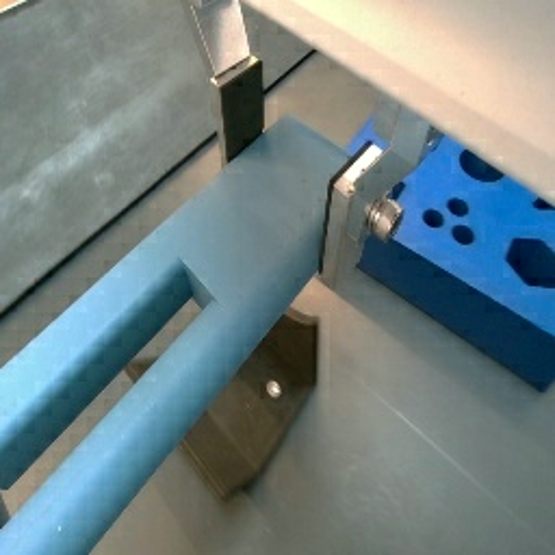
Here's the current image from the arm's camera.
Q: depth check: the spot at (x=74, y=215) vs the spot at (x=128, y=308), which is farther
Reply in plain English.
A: It would be the spot at (x=74, y=215).
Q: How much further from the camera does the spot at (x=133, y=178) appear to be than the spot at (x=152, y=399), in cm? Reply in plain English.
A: By about 32.3 cm.
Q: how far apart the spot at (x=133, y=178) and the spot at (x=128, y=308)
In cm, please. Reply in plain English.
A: Best guess: 34.9 cm.
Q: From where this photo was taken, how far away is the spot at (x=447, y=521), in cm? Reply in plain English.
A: That's 23.3 cm.
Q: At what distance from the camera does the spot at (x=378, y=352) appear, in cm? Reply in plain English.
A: It's 29.9 cm away.
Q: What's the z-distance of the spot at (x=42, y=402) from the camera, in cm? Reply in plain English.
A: Depth: 10.0 cm.
